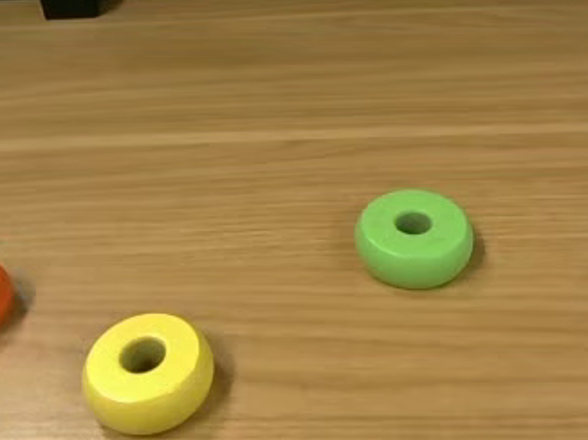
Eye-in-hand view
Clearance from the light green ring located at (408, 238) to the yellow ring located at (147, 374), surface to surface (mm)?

80

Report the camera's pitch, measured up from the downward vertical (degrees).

50

